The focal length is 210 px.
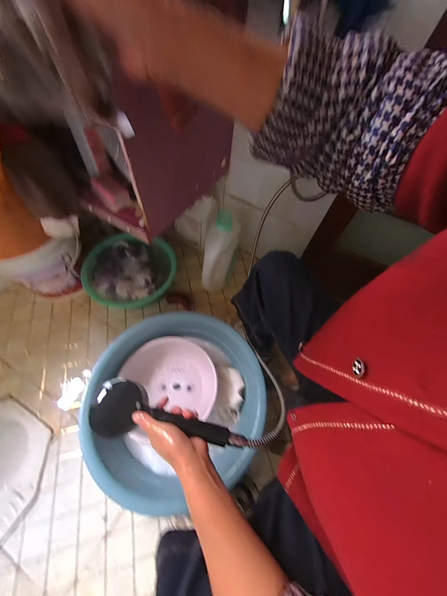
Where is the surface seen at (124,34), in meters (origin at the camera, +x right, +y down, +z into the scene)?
(-0.078, -0.208, 0.168)

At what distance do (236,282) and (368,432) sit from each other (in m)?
0.798

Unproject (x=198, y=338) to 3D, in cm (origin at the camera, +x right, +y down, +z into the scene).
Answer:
(-9.0, 14.7, 77.2)

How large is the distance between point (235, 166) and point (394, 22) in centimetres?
51.8

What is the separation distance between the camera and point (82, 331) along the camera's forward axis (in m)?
0.858

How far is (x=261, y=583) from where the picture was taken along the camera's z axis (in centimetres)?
21.4

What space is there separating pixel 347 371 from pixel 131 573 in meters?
0.813

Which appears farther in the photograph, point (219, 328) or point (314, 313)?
point (219, 328)

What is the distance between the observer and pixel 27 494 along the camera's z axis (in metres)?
0.621

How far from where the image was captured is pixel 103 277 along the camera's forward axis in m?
0.838

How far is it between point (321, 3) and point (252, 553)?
863 mm

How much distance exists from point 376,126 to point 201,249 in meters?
0.897

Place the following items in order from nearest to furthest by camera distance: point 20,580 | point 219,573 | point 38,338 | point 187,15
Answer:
point 187,15, point 219,573, point 20,580, point 38,338

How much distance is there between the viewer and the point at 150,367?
2.452 ft

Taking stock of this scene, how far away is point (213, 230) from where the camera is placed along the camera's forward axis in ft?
2.350

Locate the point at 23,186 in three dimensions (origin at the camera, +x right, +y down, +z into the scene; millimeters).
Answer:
(-429, -239, 454)

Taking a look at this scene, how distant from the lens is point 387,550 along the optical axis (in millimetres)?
134

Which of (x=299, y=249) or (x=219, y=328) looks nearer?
(x=219, y=328)

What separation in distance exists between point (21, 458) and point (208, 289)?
816 millimetres

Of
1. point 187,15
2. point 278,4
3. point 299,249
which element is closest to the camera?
point 187,15

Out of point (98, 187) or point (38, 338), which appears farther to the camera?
point (38, 338)

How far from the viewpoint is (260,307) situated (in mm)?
495

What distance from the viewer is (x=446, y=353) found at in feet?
0.581
